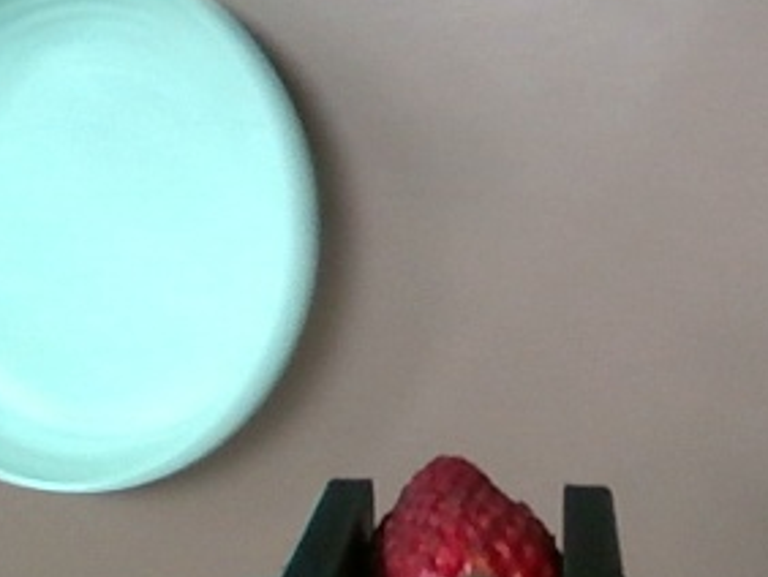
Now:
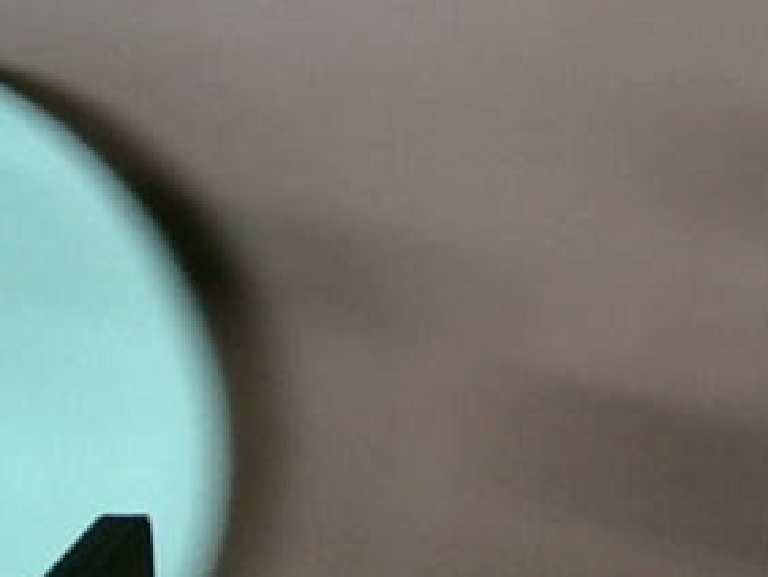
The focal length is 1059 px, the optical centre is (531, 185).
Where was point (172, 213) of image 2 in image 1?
[317, 166]
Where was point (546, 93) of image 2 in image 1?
[600, 184]
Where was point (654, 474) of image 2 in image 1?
[573, 478]
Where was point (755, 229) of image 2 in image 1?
[707, 333]
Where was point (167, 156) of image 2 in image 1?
[330, 126]
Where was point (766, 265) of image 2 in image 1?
[706, 360]
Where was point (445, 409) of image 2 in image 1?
[447, 374]
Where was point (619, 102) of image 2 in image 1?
[647, 209]
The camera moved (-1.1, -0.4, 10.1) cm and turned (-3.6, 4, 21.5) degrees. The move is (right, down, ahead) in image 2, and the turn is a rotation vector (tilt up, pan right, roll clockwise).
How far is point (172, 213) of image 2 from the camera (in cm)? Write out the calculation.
In image 1: (317, 166)
Lens distortion: small
With the camera's turn undone = (317, 166) rotated by (3.6, -4, -21.5) degrees = (236, 195)
Disparity in x = 236 − 172 = 64 px
Pixels from centre = 236 − 531 = -295 px
Depth = (focal length × move right − pixels from centre × move ahead) ÷ disparity = (1059 × (-1.1) − (-295) × 10.1) ÷ 64 = (-1164.9 − (-2979.5)) ÷ 64 = 1814.6 ÷ 64 = 28.4 cm
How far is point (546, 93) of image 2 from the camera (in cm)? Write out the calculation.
In image 1: (600, 184)
Lens distortion: small
With the camera's turn undone = (600, 184) rotated by (3.6, -4, -21.5) degrees = (510, 107)
Disparity in x = 510 − 546 = -36 px
Pixels from centre = 510 − 531 = -21 px
Depth = (focal length × move right − pixels from centre × move ahead) ÷ disparity = (1059 × (-1.1) − (-21) × 10.1) ÷ (-36) = (-1164.9 − (-212.1)) ÷ (-36) = -952.8 ÷ (-36) = 26.5 cm
